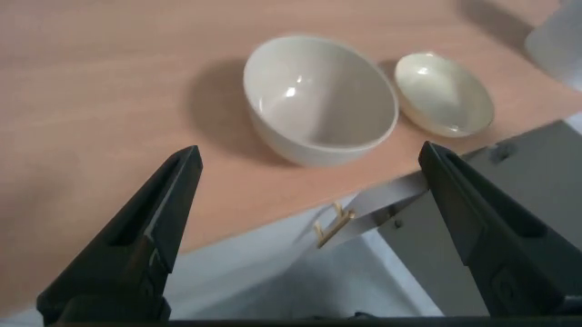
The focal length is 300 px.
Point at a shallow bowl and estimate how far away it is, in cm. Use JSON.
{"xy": [445, 94], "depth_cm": 37.4}
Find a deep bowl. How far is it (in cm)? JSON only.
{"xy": [317, 100], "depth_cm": 31.1}
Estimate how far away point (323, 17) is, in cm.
40.7
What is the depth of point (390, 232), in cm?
96.5
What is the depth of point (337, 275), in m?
1.03
